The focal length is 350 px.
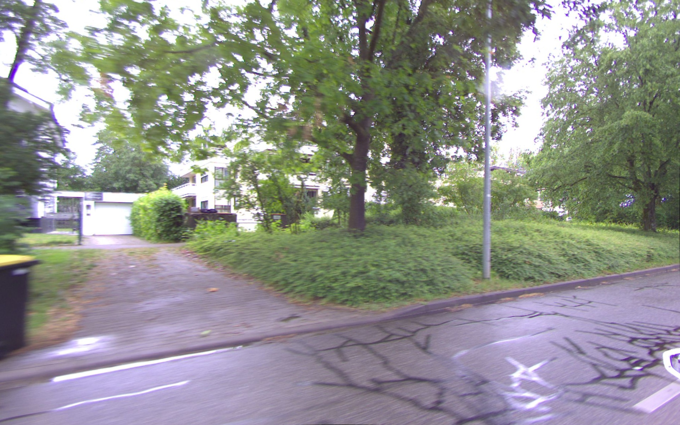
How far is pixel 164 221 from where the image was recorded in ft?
52.1

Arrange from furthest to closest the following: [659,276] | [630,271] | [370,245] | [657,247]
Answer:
[657,247], [630,271], [659,276], [370,245]

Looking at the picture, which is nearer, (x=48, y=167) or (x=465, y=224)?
(x=48, y=167)

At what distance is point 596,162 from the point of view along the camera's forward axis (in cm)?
1768

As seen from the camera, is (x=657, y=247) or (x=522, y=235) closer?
(x=522, y=235)

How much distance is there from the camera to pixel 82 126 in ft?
39.6

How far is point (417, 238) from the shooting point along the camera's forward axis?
854cm

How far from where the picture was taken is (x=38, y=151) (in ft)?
26.8

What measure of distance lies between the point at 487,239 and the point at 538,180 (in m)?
15.2

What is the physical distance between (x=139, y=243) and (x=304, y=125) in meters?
11.1

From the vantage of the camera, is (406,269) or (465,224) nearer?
(406,269)

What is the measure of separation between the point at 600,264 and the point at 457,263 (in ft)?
19.6

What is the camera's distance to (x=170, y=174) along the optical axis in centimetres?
5099

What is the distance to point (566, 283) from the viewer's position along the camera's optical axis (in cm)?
890

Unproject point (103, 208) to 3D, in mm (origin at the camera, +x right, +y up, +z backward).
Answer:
(-15701, 393, -22934)

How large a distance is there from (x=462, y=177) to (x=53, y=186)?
61.3 feet

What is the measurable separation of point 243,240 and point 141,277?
3.36m

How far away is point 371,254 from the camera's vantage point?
688cm

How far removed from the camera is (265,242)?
32.0ft

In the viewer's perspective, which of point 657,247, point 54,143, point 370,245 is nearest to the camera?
point 370,245

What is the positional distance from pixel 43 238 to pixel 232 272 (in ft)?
33.2

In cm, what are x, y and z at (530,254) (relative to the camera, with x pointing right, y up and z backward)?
(492, -99, -914)

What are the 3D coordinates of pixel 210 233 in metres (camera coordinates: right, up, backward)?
(-4.88, -0.64, -12.94)
